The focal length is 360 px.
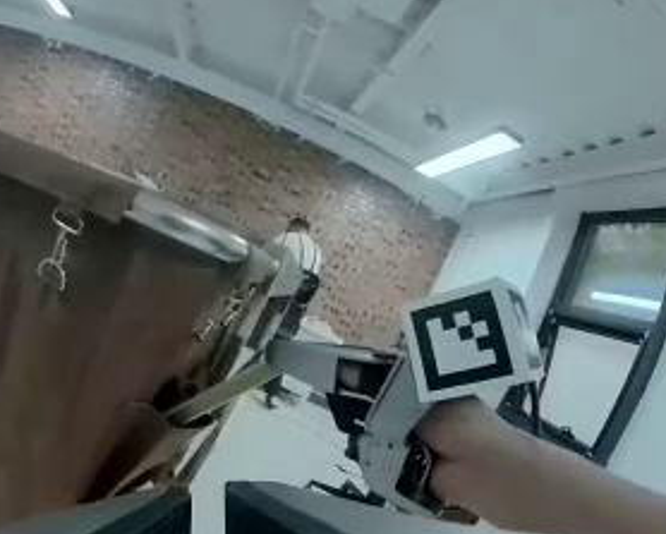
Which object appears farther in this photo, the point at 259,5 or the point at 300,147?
the point at 300,147

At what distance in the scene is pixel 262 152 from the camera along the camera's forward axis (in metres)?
3.53

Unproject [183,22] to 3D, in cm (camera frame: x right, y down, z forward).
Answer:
(-119.1, -228.5, 278.8)

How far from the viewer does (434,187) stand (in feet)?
13.05

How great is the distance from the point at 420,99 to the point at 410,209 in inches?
48.62

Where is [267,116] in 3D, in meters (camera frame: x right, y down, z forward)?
(-0.592, -1.530, 3.514)

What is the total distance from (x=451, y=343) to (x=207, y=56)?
405.8 centimetres

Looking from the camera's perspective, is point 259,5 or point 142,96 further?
point 142,96

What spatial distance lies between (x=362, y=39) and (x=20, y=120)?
353.3 centimetres

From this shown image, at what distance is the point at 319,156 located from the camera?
12.096ft

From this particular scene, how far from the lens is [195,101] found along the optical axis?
335.8 centimetres

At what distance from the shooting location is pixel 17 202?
0.21 meters

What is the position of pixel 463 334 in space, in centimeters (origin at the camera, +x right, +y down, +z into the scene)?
(8.1, 4.0, 22.9)

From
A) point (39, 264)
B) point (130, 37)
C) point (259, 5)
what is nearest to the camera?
point (39, 264)

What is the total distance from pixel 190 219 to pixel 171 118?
12.109 ft

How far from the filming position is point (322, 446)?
8.491 ft

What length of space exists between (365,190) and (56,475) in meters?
3.75

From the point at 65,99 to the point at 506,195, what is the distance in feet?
14.97

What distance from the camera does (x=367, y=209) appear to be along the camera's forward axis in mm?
3812

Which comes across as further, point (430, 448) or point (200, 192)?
point (200, 192)

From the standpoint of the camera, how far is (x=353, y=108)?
3274 mm

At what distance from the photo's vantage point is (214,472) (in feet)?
4.89

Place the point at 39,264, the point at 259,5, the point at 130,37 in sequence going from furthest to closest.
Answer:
1. the point at 130,37
2. the point at 259,5
3. the point at 39,264
